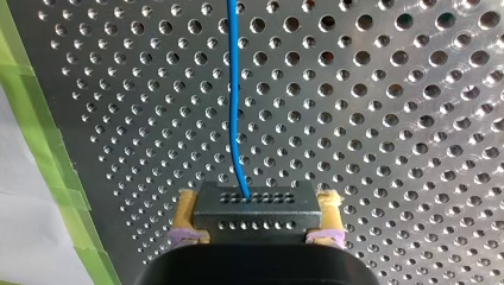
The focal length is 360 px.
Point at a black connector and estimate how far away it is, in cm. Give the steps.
Location: (262, 215)
Edges: (193, 211), (320, 211)
Size in the image = 320 − 193 = 127 px
Real size ≈ 4.1 cm
Depth = focal length × real size / size in the image = 360 × 4.1 / 127 = 11.6 cm
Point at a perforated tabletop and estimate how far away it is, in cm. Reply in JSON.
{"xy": [386, 119], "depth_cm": 22.7}
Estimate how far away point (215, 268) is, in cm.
8.3
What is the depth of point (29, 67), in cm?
27.3
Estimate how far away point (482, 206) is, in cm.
24.4
